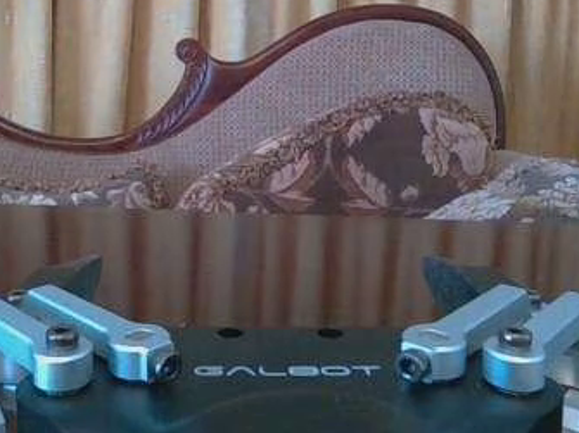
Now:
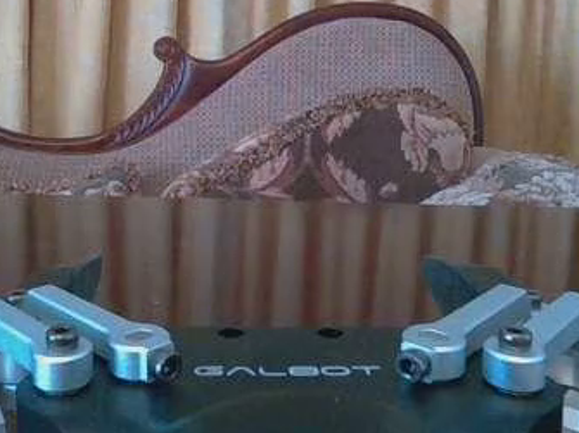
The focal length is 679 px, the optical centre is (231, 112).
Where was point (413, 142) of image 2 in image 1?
[434, 146]
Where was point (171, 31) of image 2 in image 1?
[193, 33]
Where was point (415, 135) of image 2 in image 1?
[436, 139]
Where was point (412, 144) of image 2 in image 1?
[433, 147]
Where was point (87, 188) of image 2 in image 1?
[109, 189]
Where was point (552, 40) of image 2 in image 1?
[576, 41]
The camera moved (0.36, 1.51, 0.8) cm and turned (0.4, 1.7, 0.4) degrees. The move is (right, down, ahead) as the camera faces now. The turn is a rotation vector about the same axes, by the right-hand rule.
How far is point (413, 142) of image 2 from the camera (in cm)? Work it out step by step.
In image 1: (434, 146)
Lens distortion: small
Without the rotation = (434, 146) rotated by (-0.4, -1.7, -0.4) degrees = (413, 149)
Disparity in y = 149 - 142 = 7 px, too small to triangulate
Depth ≈ 144.2 cm
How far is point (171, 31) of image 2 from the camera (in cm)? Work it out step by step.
In image 1: (193, 33)
Lens distortion: small
Without the rotation = (193, 33) rotated by (-0.4, -1.7, -0.4) degrees = (172, 38)
Disparity in y = 38 - 31 = 7 px, too small to triangulate
Depth ≈ 218.9 cm
